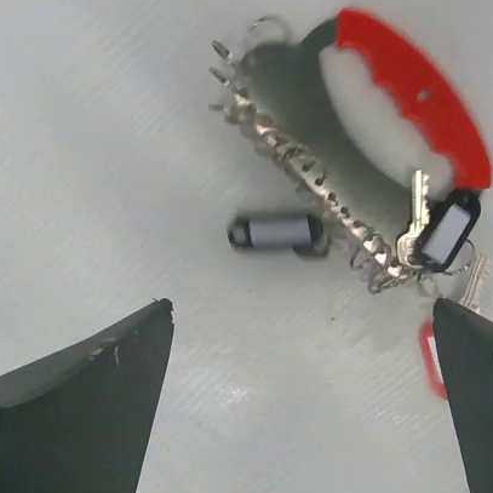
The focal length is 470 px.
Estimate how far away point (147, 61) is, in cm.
23.1
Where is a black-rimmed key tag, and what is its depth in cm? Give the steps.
Position in the image: (454, 217)
Edge pixels: (424, 266), (467, 190)
Apparent span = √((467 - 424)² + (266 - 190)²) = 87 px
Physical span ≈ 4.7 cm
Depth = focal length × physical span / apparent span = 470 × 4.7 / 87 = 25.4 cm
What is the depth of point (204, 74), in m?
0.235
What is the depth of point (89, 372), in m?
0.092
